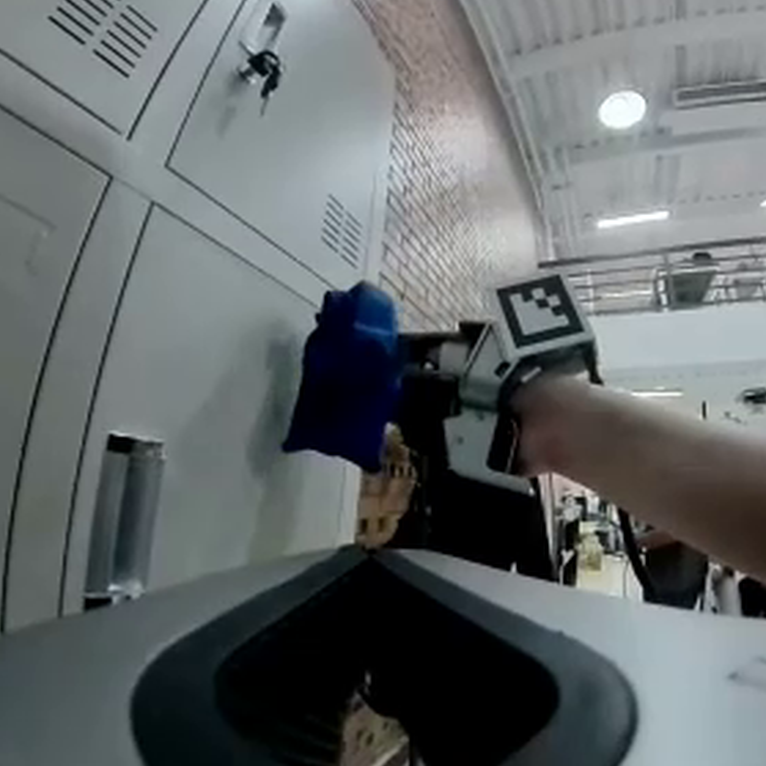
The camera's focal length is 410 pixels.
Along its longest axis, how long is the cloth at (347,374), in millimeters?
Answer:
roughly 139 millimeters
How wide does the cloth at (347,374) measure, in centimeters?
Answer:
roughly 8.1 centimeters
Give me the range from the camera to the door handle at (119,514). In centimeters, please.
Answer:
roughly 20.7 centimeters
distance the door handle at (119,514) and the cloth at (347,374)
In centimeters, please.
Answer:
roughly 18.4 centimeters
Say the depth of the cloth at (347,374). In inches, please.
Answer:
roughly 12.5 inches
